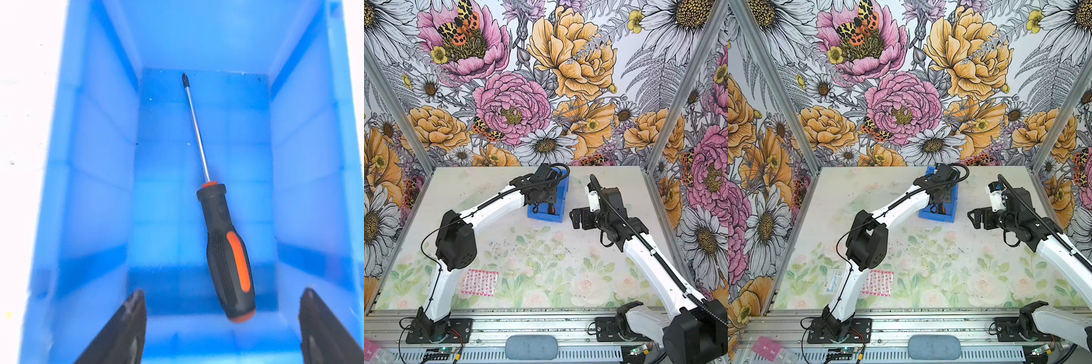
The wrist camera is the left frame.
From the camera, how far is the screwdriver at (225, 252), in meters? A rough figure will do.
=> Roughly 0.20 m from the viewpoint.
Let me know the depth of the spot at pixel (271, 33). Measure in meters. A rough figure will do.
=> Around 0.19 m.
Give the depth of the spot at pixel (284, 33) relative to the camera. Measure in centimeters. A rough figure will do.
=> 19 cm.
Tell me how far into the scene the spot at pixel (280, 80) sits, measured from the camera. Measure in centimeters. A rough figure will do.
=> 21 cm.
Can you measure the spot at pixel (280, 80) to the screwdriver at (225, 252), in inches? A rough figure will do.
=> About 6 in apart.
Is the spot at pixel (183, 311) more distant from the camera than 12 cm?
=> Yes
